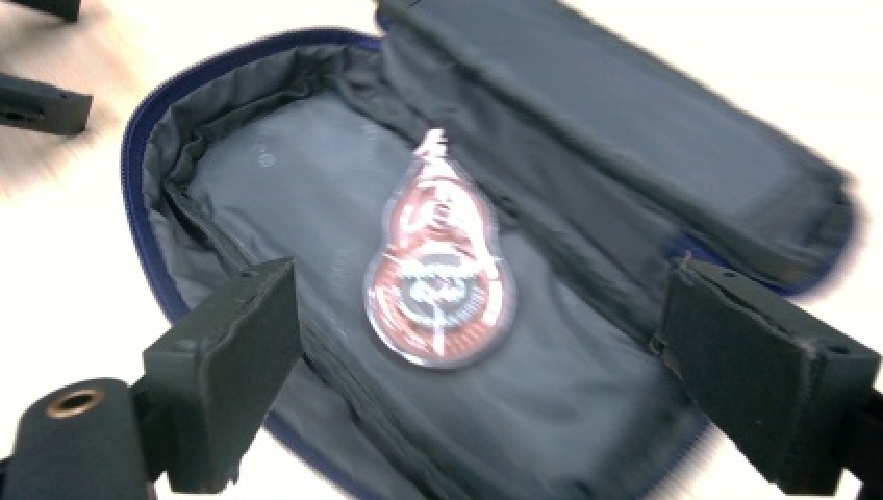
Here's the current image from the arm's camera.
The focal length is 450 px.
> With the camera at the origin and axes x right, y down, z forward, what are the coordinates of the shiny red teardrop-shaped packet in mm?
0, 8, 173
